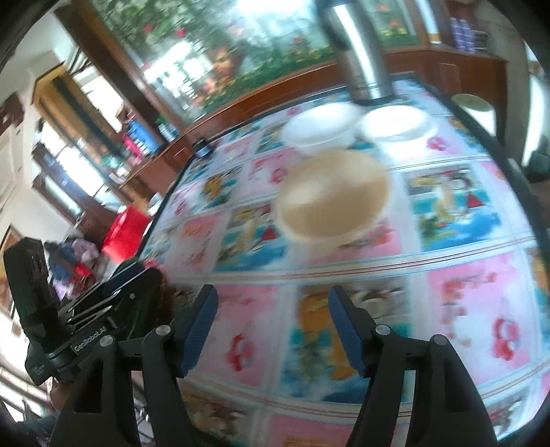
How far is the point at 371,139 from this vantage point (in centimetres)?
25.3

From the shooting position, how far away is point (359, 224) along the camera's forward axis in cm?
23.8

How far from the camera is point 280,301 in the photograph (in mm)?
233

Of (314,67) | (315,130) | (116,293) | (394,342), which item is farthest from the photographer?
(314,67)

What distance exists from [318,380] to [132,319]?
245 millimetres

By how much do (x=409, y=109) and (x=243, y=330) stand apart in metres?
0.413

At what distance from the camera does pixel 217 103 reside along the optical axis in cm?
119.9

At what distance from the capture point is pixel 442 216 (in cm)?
18.6

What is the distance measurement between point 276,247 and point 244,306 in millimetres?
88

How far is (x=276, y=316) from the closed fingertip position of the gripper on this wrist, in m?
0.111

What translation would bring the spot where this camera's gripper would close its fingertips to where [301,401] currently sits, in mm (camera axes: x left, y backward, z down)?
(-25, -22, 123)

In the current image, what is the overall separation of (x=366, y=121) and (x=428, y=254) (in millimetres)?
233

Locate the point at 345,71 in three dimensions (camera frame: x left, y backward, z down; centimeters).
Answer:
(-16.3, -35.3, -36.0)

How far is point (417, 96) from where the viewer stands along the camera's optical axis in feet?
1.084

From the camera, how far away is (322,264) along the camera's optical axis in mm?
235

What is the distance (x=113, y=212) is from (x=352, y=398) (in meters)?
4.211

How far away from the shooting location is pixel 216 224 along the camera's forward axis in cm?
38.3

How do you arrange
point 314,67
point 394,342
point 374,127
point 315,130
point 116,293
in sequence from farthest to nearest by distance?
point 314,67 > point 315,130 > point 374,127 > point 116,293 > point 394,342

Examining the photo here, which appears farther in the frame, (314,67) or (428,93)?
(314,67)

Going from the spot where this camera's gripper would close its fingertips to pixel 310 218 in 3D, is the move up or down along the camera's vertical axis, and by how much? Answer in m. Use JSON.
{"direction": "up", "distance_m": 0.056}

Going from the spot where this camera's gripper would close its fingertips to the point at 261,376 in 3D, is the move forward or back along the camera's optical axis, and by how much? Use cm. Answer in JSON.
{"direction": "forward", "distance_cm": 5.6}

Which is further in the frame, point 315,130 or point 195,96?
point 195,96

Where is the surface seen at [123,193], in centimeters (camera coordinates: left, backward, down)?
(168.5, -192.4, -44.0)

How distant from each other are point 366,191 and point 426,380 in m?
0.240

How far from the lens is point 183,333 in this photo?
0.074m

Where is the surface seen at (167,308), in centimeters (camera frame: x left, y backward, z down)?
(18.3, -31.6, 13.2)

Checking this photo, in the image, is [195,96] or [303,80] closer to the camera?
[303,80]
